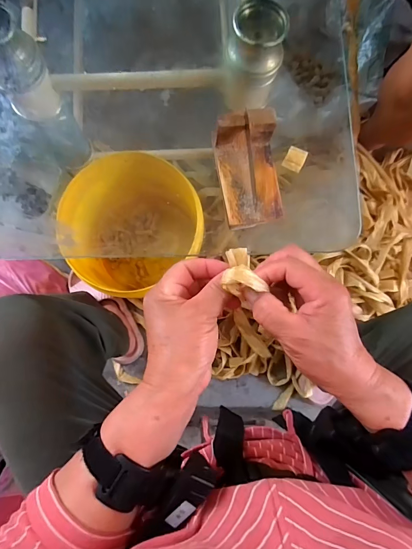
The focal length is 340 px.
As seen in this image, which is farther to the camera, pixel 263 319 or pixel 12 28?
pixel 12 28

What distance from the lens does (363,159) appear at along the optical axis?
75.8 centimetres

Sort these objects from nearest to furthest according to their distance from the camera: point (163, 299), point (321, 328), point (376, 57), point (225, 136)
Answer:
1. point (321, 328)
2. point (163, 299)
3. point (225, 136)
4. point (376, 57)

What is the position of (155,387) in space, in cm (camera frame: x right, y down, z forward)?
(-3.8, 8.5, 25.6)

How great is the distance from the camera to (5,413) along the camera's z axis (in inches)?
13.47

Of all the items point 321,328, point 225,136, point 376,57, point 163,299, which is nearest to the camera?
point 321,328

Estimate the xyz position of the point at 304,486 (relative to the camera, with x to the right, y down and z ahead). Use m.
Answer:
(0.079, 0.171, 0.274)

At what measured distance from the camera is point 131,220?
31.11 inches

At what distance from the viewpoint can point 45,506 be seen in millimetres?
254

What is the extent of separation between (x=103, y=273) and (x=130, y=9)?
46.7 centimetres

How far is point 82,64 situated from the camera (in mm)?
409

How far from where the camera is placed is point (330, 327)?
9.59 inches

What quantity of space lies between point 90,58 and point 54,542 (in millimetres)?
484

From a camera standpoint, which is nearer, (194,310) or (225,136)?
(194,310)

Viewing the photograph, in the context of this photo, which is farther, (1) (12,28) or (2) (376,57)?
(2) (376,57)

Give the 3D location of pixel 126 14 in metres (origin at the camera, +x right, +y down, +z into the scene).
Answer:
(-0.100, -0.327, 0.427)

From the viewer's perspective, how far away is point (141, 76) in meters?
0.400

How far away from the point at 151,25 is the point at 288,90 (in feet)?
1.306

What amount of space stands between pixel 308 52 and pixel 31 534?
104.7cm

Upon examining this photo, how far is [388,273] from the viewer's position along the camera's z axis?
0.707 meters

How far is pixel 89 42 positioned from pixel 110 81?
0.243 feet

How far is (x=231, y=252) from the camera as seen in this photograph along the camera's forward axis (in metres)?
0.290

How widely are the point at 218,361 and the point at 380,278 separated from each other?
39.3 cm
